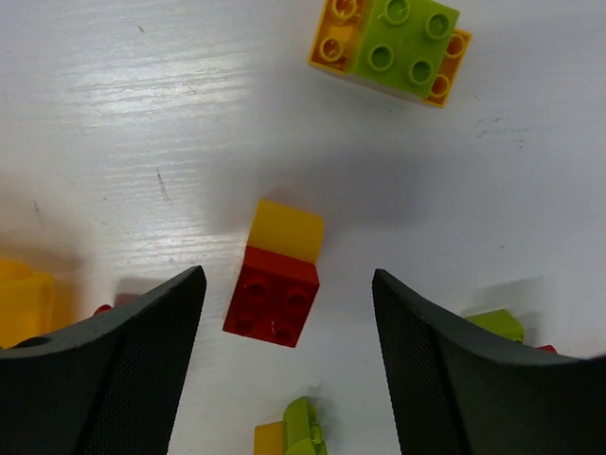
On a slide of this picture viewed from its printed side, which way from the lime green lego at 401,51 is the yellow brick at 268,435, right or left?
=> left
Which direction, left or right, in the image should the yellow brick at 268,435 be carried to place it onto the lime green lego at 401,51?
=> right
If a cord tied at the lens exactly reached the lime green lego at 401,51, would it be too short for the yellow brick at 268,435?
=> yes
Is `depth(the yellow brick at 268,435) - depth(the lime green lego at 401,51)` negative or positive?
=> positive
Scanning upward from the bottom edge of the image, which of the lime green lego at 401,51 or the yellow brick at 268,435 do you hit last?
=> the lime green lego
